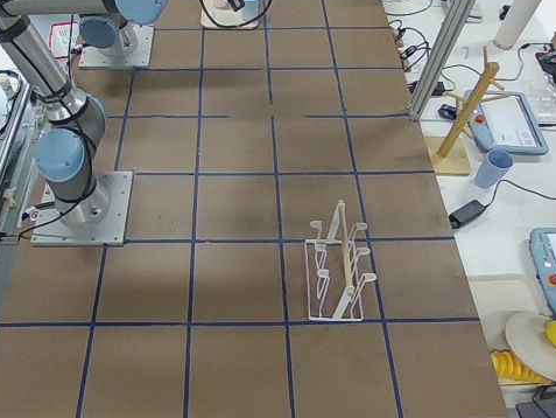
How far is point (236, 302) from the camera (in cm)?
108.8
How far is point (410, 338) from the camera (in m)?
1.037
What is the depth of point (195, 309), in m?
1.080
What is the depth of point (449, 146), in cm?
139.9
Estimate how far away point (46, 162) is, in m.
1.021
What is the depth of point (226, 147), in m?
1.350
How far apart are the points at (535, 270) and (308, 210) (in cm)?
65.4
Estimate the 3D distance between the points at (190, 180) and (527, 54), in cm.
145.9
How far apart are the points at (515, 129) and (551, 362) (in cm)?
83.0
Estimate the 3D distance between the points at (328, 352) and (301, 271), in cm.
22.2
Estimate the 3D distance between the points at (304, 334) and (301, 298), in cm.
9.5
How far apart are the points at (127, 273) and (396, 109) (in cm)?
102.3
